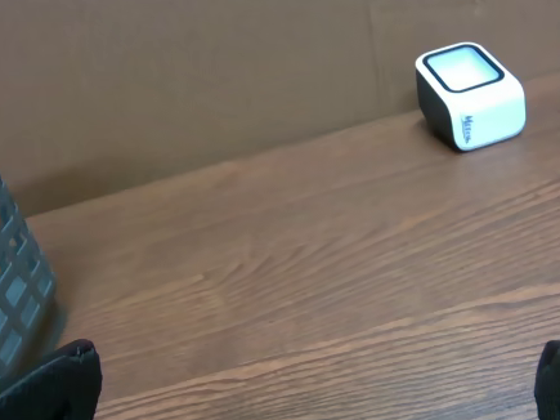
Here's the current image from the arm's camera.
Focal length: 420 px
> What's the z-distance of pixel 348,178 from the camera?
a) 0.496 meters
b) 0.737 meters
a)
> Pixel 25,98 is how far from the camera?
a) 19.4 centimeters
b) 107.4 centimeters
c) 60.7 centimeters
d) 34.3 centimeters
c)
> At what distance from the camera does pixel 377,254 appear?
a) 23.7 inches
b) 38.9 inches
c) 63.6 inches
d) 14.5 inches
d)
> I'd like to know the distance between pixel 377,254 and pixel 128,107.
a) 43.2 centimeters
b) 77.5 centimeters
a)
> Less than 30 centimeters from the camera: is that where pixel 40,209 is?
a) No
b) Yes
a)
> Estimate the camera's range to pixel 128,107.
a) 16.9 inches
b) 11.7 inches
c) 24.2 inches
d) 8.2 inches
c)
